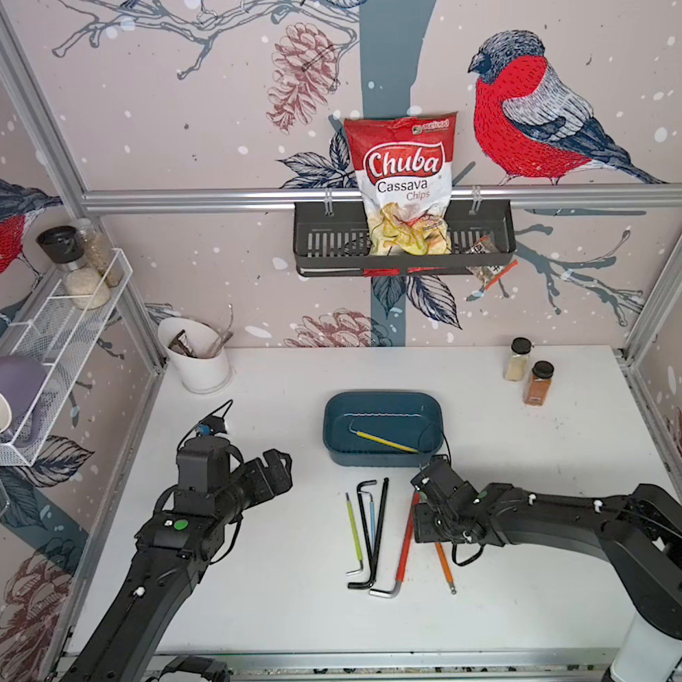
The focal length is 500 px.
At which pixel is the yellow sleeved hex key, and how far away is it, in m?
(349, 422), 1.092 m
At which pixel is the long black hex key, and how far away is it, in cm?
(385, 482), 100.2 cm
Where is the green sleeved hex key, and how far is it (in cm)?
(353, 527), 94.6 cm
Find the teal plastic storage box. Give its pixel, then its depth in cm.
(370, 429), 111.2 cm
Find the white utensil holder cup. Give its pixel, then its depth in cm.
(202, 366), 112.2 cm
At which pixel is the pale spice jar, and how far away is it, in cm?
(516, 369), 115.9 cm
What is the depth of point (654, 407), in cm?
119.1
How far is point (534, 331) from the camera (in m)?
1.250
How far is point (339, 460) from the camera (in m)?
1.038
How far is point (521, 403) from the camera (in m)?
1.130
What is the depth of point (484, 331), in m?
1.247
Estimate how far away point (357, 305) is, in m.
1.190
